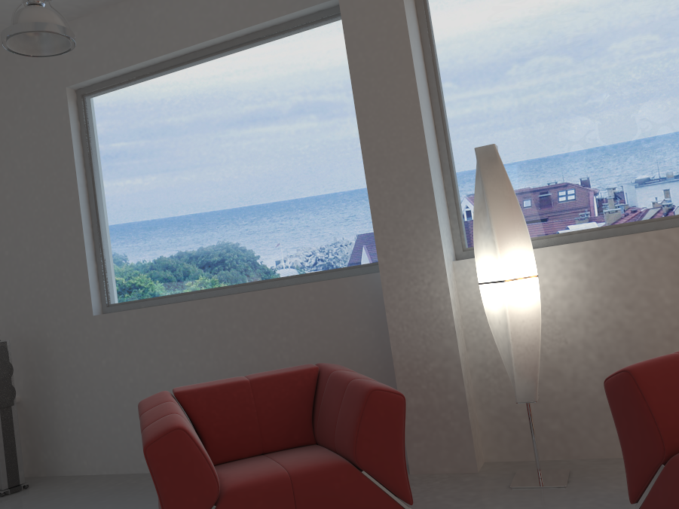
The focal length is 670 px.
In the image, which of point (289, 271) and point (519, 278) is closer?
point (519, 278)

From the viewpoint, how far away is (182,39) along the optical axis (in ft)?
15.6

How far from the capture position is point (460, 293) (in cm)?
403

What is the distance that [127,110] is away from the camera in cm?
511

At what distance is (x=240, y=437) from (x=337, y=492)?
28.3 inches

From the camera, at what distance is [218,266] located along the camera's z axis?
4.81 m

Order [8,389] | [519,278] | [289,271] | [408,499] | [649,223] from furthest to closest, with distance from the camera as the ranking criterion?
1. [8,389]
2. [289,271]
3. [649,223]
4. [519,278]
5. [408,499]

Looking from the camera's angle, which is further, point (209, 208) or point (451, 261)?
point (209, 208)

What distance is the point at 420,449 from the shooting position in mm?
3924

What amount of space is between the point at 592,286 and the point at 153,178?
3184mm

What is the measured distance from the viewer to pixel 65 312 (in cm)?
519

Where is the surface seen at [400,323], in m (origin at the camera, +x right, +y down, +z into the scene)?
(0.36, 0.41, 3.96)

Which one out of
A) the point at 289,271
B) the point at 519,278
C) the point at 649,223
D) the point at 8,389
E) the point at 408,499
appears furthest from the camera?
the point at 8,389

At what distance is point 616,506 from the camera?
302 centimetres

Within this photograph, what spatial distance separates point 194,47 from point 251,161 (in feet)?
3.07

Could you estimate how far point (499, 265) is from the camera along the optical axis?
3.46 m

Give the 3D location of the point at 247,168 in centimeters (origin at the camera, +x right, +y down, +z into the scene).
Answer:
(-65, -61, 472)

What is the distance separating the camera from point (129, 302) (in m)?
5.10

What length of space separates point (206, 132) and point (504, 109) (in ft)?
6.96

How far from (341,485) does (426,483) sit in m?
1.02

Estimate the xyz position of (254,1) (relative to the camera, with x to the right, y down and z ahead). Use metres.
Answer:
(-0.58, -1.74, 4.54)

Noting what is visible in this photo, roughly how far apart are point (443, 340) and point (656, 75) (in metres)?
1.90

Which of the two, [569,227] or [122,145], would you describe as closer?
[569,227]
